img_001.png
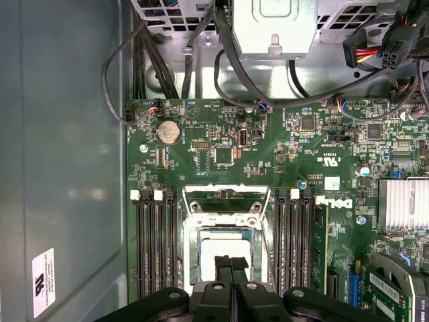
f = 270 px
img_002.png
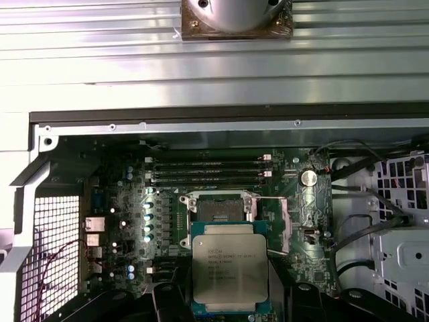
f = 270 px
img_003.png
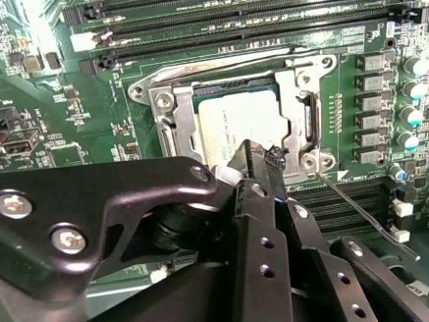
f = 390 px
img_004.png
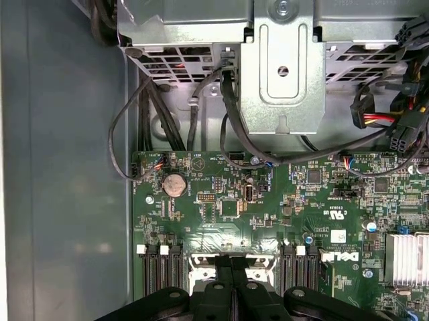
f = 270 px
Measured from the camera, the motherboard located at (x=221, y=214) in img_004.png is 24 cm away.
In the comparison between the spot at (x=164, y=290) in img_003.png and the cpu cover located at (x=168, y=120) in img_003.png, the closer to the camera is the spot at (x=164, y=290) in img_003.png.
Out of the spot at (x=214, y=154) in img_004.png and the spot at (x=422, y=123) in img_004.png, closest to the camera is the spot at (x=422, y=123) in img_004.png.
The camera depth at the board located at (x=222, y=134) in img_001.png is 24 cm.
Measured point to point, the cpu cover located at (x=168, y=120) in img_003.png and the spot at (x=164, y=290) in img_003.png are 13 cm apart.
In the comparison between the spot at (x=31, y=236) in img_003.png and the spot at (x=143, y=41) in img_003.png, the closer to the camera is the spot at (x=31, y=236) in img_003.png.
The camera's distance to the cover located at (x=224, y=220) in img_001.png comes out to 23 cm.
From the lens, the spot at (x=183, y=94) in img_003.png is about 19 cm away.
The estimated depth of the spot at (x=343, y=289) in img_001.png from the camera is 24 cm.
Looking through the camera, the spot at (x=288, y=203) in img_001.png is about 23 cm away.
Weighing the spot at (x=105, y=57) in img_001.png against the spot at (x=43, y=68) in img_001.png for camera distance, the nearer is the spot at (x=43, y=68) in img_001.png.
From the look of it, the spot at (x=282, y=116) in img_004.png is 15 cm from the camera.
